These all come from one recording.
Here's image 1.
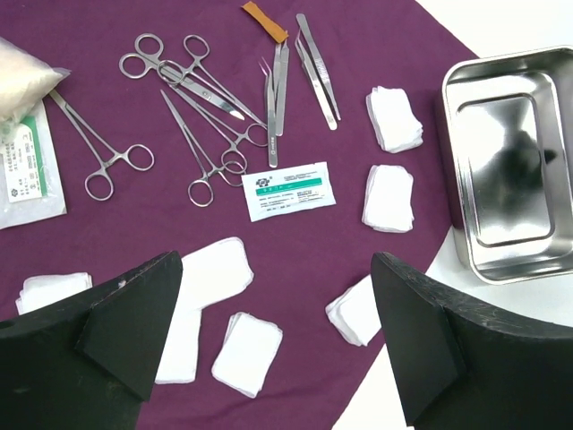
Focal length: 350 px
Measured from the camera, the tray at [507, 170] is 433 mm away.
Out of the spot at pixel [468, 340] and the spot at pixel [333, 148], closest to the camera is the spot at pixel [468, 340].
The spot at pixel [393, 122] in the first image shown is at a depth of 391 mm.
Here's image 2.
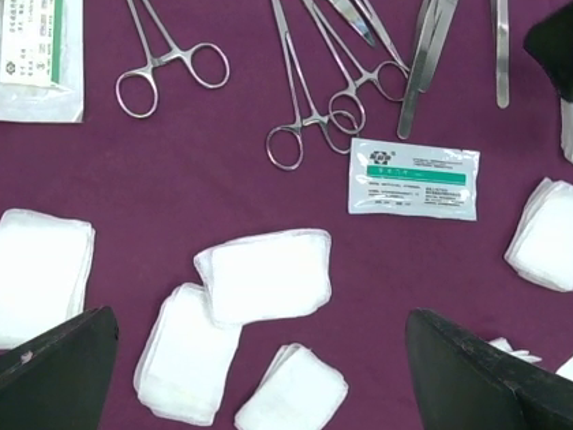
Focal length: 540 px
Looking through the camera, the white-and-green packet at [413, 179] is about 360 mm away.
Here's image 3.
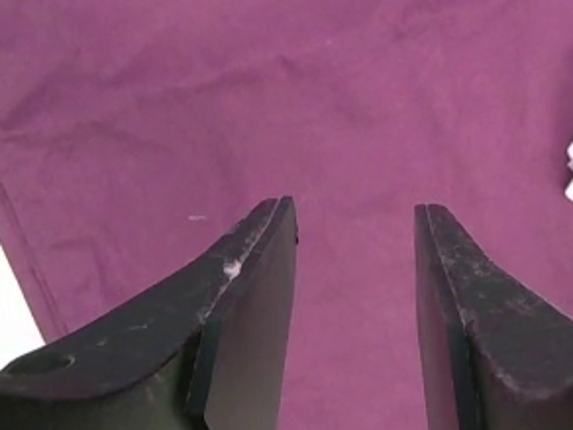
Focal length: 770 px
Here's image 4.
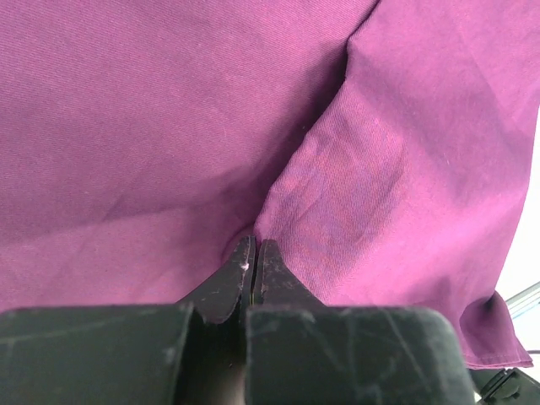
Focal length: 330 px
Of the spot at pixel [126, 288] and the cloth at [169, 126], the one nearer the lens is the cloth at [169, 126].
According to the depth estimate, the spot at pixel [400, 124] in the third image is 354 mm from the camera.
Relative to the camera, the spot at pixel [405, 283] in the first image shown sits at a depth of 107 mm.
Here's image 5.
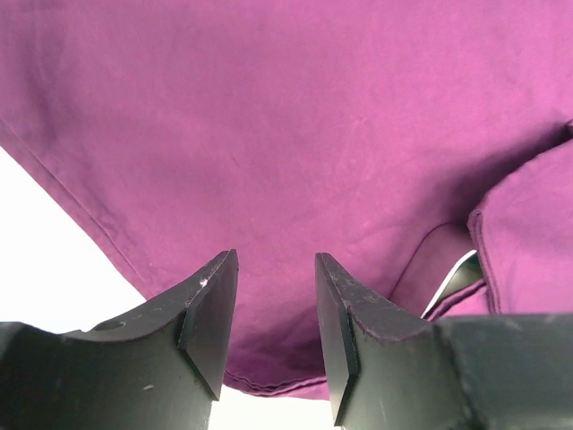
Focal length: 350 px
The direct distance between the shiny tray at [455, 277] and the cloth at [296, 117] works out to 153 mm.
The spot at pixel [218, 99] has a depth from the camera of 189 mm.
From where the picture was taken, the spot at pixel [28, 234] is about 198 mm away.
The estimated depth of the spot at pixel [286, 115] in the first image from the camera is 383 mm.
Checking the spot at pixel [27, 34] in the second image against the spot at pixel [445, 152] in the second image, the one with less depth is the spot at pixel [27, 34] in the second image.
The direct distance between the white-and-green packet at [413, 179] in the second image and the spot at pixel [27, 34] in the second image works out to 249 mm.
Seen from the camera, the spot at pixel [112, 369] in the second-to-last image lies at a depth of 30 mm.
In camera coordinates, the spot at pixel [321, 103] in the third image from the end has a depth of 342 mm.
